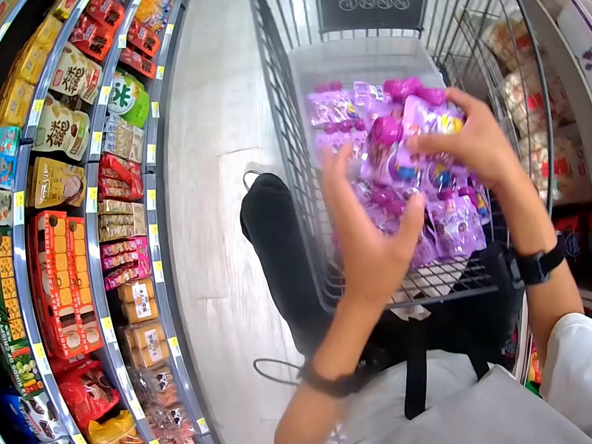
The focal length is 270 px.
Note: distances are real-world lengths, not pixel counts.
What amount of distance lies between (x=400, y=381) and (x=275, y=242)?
1.034 ft

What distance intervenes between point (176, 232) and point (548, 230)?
124.6cm

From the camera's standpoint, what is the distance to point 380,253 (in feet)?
0.74

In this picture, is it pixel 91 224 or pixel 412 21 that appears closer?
pixel 412 21

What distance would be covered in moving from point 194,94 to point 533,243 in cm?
140.2

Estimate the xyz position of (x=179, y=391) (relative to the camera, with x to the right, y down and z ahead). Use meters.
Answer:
(-0.561, 0.747, 0.966)

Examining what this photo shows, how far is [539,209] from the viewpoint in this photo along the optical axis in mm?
188

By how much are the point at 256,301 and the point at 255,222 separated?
68.9cm

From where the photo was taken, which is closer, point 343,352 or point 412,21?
point 343,352

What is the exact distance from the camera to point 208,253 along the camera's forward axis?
43.62 inches

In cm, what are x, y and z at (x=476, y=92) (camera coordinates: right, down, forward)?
(52.1, -40.9, 61.1)

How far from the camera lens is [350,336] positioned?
0.24m

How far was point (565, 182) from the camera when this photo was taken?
1.313ft

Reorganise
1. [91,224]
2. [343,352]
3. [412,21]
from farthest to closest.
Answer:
[91,224] → [412,21] → [343,352]

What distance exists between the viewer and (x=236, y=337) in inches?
43.26

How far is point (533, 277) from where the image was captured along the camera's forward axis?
8.04 inches

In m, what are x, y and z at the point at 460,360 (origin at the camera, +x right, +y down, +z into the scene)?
(0.262, 0.223, 0.336)

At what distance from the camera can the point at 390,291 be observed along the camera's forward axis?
232 millimetres

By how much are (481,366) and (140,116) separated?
1.39 m

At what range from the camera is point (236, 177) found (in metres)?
1.10

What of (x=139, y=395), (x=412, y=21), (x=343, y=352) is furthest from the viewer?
(x=139, y=395)

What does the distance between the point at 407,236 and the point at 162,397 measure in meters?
1.23
